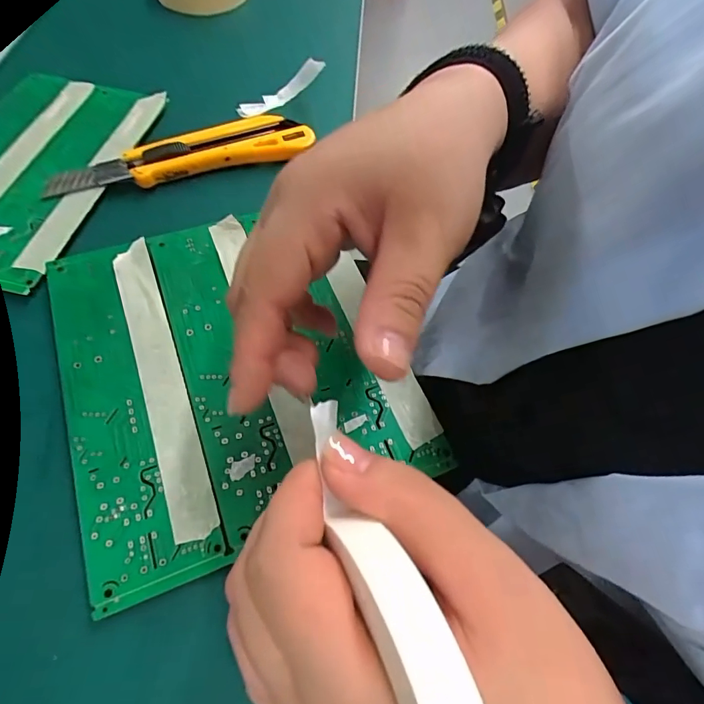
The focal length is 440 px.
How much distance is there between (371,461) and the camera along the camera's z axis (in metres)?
0.127

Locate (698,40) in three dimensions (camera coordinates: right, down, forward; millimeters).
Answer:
(103, -93, 130)

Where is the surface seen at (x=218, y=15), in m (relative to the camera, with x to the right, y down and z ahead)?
(-0.133, -0.335, 0.438)

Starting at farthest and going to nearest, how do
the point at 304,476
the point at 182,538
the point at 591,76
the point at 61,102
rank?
the point at 61,102
the point at 182,538
the point at 591,76
the point at 304,476

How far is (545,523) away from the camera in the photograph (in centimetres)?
14.7

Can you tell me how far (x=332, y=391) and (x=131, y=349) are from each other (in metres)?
0.110

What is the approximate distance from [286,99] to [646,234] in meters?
0.322

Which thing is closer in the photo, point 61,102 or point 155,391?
point 155,391

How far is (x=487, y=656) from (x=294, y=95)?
39.5 centimetres

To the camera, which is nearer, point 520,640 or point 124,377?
point 520,640

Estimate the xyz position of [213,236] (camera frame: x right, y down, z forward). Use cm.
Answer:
(-8.7, -7.3, 27.5)

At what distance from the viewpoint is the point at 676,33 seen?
137 millimetres

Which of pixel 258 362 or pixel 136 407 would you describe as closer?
pixel 258 362

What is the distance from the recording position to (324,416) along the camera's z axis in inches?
5.43

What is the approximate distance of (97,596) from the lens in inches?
7.18

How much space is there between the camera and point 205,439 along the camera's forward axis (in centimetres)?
21.6

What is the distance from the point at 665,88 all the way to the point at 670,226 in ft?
0.143

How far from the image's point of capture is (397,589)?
0.312 feet

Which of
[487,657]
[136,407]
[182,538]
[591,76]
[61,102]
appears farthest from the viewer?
[61,102]

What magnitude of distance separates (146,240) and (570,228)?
235mm

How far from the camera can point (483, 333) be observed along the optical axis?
0.753ft

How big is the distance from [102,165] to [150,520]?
0.238 metres

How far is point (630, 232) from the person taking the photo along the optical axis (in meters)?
0.135
